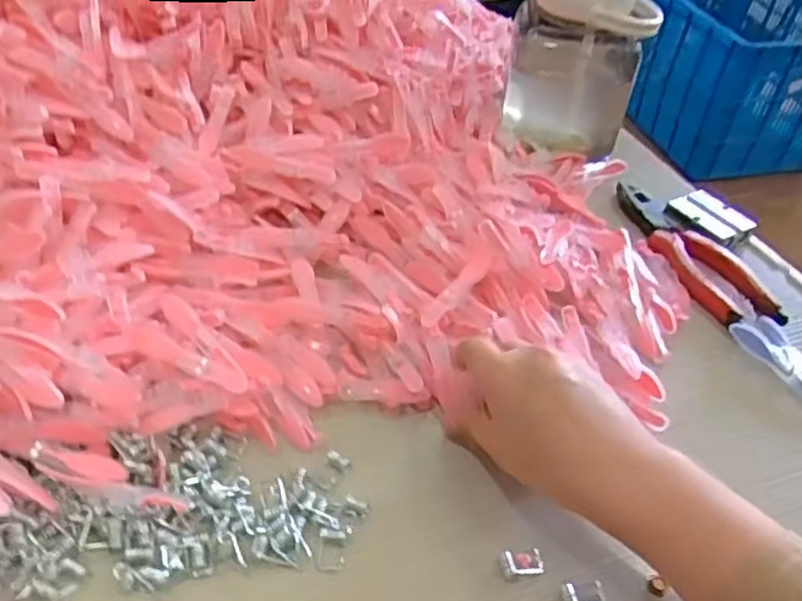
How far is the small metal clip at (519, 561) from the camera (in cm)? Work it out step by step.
Edge pixels: (500, 565), (543, 561)
Real span across the view ≈ 2.3 cm
Apparent span = √((543 - 500)² + (565 - 561)²) = 43 px
Focal length ≈ 690 px
Depth = focal length × real span / apparent span = 690 × 2.3 / 43 = 36.9 cm
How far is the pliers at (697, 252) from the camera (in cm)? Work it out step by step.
Edge pixels: (624, 183), (758, 316)
Real span across the view ≈ 15.5 cm
Apparent span = √((758 - 624)² + (316 - 183)²) = 189 px
Depth = focal length × real span / apparent span = 690 × 15.5 / 189 = 56.6 cm
